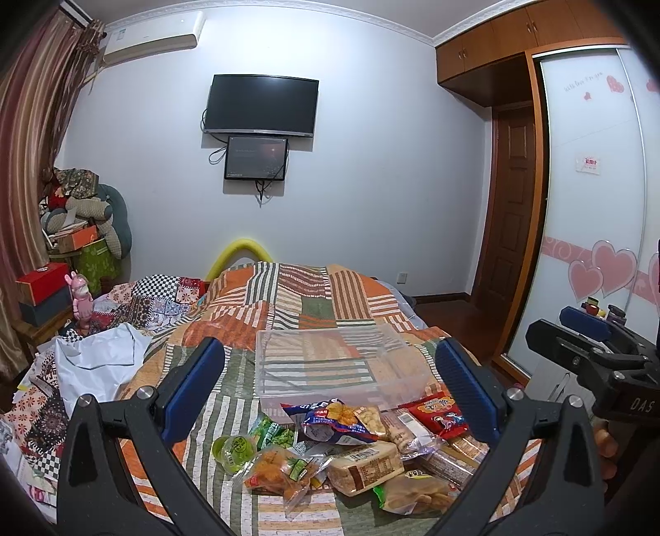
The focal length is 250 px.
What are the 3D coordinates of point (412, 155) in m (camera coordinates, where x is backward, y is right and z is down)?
(-1.805, 0.645, -0.880)

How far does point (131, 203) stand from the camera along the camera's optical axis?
1.33 meters

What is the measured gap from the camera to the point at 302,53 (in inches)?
52.75

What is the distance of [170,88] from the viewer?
1166 millimetres

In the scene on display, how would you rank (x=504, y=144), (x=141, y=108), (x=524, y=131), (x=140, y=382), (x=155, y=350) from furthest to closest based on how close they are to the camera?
(x=504, y=144) → (x=524, y=131) → (x=141, y=108) → (x=155, y=350) → (x=140, y=382)

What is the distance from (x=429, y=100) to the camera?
1696 millimetres

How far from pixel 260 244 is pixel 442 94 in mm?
2015

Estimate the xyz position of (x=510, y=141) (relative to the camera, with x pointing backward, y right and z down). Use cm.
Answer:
(-166.4, 162.9, -113.5)

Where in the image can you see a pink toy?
(83,297)

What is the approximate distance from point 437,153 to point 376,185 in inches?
26.40

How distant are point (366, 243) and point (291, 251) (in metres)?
0.57

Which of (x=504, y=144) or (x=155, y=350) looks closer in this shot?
(x=155, y=350)

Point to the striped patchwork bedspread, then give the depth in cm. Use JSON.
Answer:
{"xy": [297, 305], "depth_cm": 78.1}

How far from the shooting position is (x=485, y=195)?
2.07 m

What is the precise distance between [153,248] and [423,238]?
213.3 cm

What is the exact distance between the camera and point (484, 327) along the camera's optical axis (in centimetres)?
187.5

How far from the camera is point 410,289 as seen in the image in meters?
2.20

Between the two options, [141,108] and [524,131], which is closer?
[141,108]

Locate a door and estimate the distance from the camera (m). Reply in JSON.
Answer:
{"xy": [512, 198], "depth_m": 1.748}

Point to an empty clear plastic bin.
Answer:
[330,363]

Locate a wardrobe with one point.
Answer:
(597, 205)

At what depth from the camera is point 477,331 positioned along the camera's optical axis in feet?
6.00
